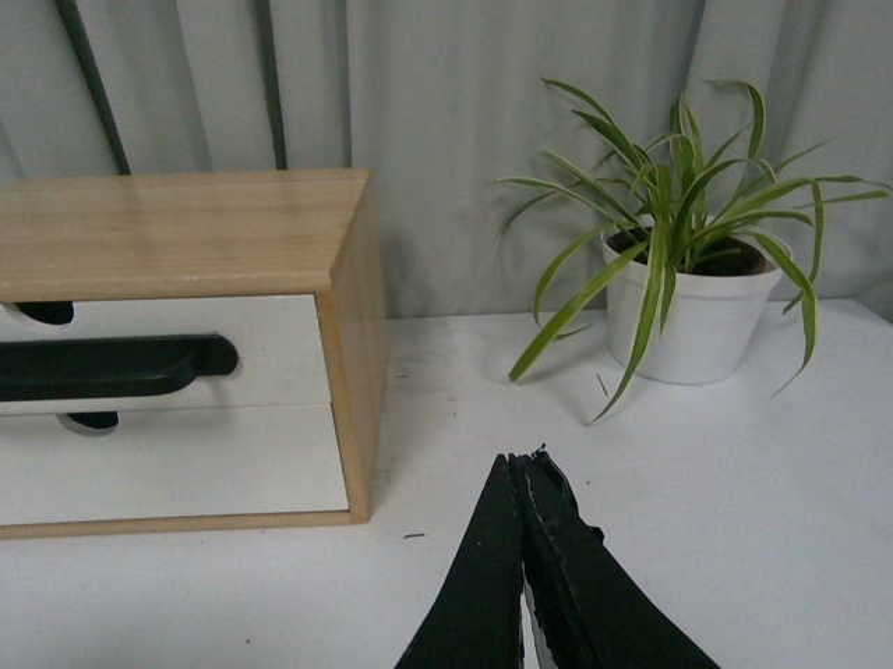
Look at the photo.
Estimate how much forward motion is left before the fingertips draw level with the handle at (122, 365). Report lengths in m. 0.189 metres
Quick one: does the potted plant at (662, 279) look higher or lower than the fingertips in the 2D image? higher
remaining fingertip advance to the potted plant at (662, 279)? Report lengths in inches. 14.6 inches
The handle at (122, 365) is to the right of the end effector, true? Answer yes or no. no
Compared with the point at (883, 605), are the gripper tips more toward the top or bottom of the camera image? top
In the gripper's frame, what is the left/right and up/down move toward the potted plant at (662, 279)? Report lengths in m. 0.178 metres to the right, 0.126 metres down
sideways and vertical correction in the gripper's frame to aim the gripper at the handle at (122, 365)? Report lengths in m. 0.194 metres to the left, 0.100 metres down
